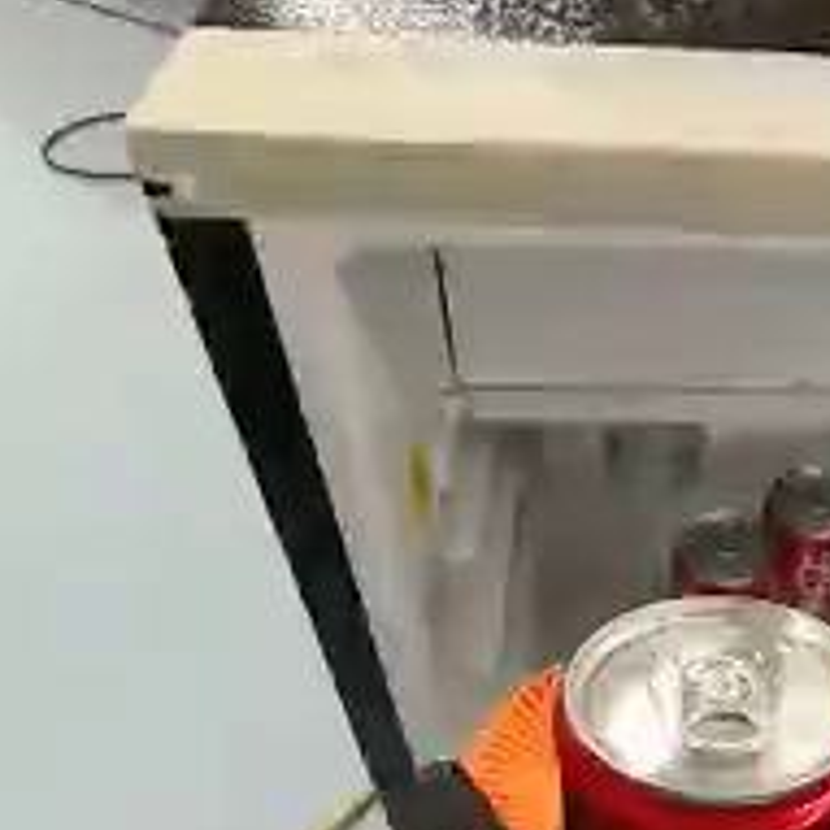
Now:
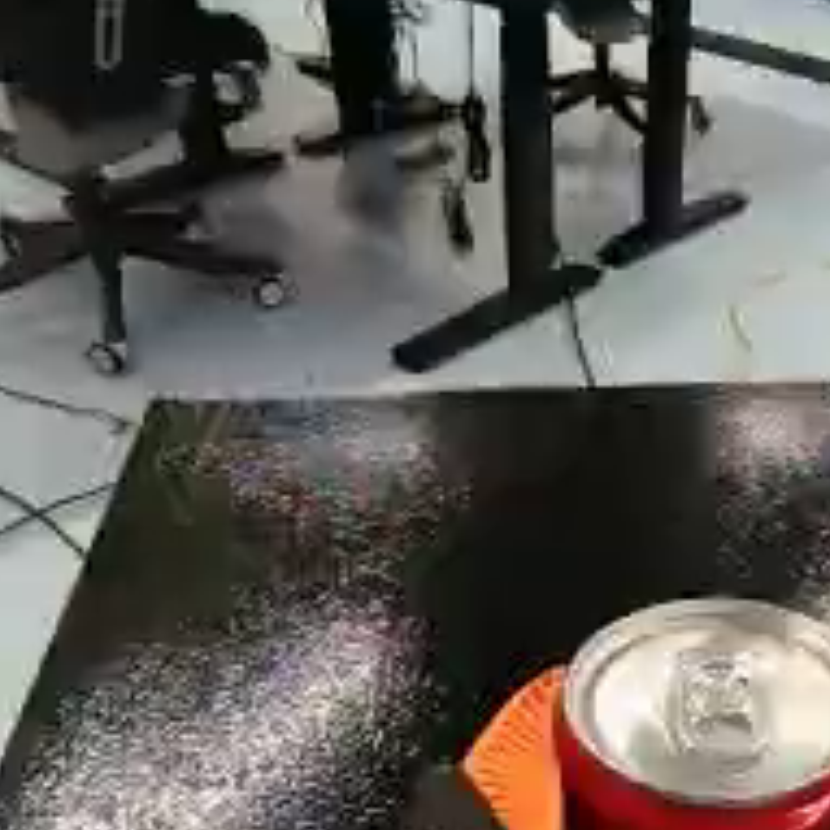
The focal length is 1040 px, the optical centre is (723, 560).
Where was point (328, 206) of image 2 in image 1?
out of view
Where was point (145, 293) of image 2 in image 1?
out of view
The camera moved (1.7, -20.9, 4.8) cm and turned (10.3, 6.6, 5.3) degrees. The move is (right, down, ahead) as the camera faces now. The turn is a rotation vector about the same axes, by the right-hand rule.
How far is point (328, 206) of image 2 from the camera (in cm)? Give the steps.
Match in image 1: out of view, so can't triangulate
Depth ≈ 263.9 cm
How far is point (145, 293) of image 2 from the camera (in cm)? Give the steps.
Match in image 1: out of view, so can't triangulate
Depth ≈ 217.3 cm
